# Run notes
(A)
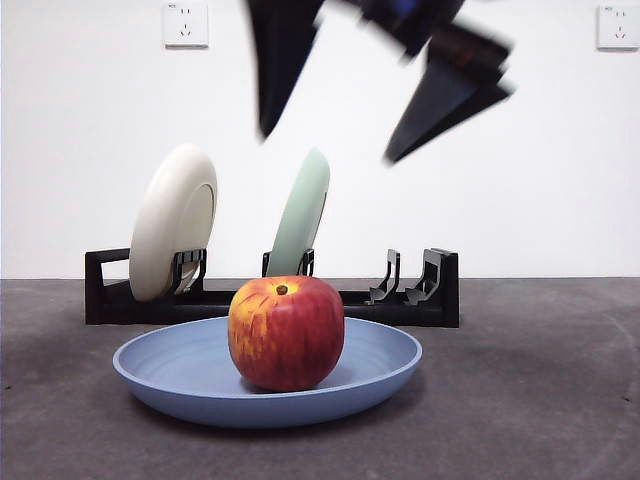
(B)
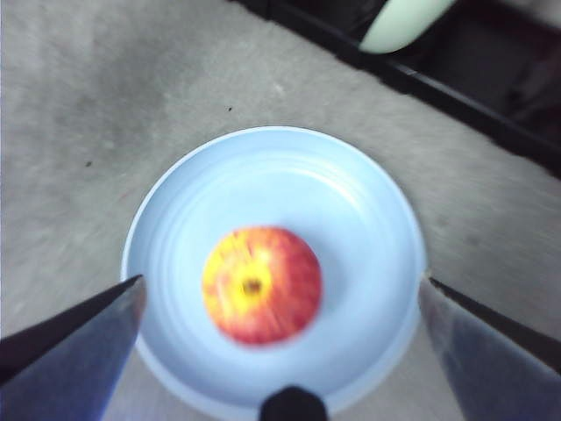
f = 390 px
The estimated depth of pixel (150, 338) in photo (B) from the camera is 10.1 inches.
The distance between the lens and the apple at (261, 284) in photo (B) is 8.4 inches.
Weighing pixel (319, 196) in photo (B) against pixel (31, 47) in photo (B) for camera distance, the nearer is pixel (319, 196) in photo (B).
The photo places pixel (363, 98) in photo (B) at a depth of 13.1 inches.
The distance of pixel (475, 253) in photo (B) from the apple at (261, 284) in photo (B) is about 6.5 inches.
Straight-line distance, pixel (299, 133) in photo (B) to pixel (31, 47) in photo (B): 10.7 inches.
